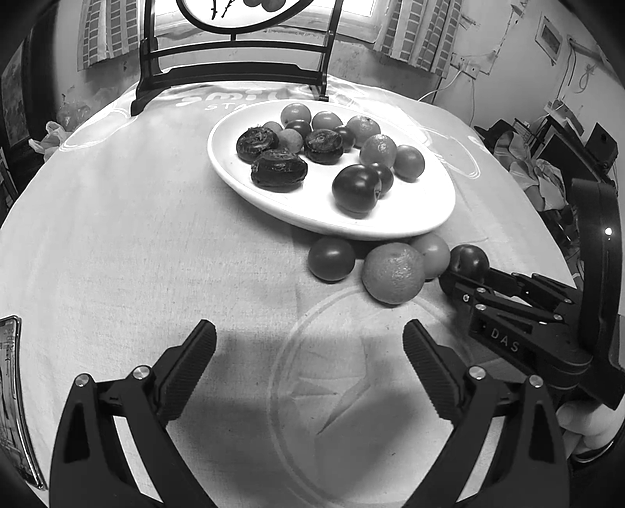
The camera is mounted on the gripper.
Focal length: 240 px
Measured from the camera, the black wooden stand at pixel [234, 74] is 13.1in away.
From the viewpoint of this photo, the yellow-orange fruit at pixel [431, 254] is 6.4in away.
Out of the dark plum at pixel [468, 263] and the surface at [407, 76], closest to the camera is the dark plum at pixel [468, 263].
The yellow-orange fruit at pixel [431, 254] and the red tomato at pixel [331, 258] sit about 3.1in from each other.
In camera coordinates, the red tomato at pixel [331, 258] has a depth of 5.9in.
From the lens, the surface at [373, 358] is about 5.5in away.
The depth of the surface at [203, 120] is 10.4in.
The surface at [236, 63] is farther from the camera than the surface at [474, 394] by 10.4in.
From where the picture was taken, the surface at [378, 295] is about 5.9in away.
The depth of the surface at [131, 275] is 5.4in.
